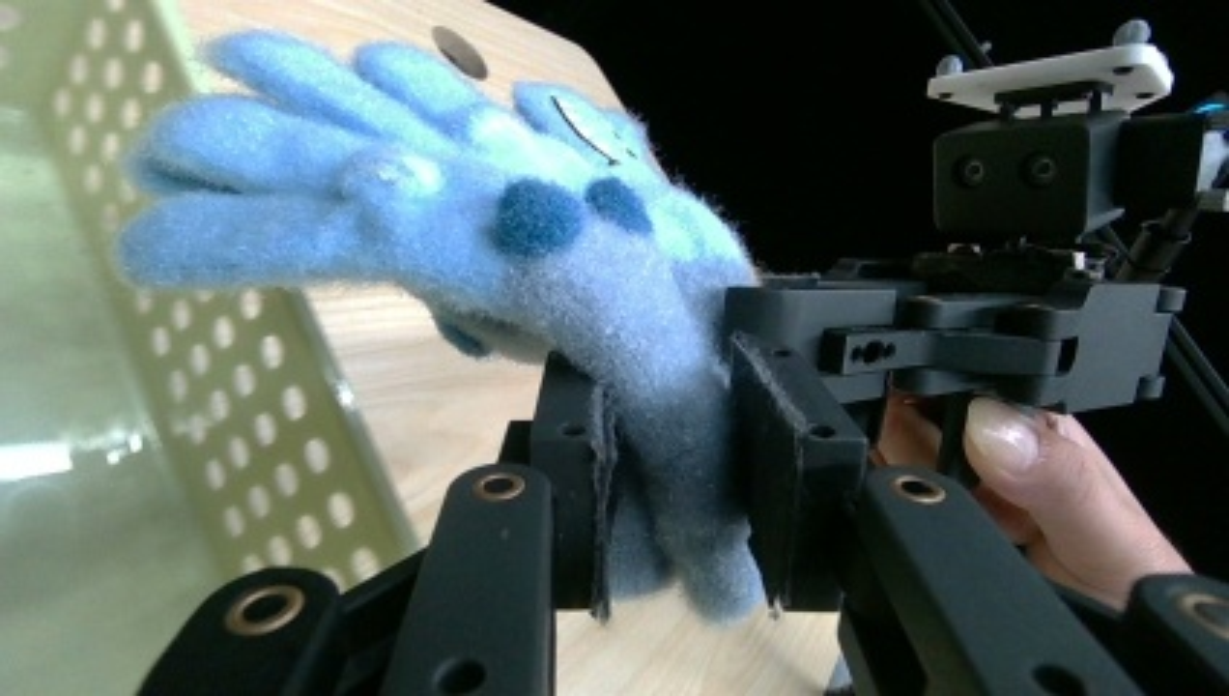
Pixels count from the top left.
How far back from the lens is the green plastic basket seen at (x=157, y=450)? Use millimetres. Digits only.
194
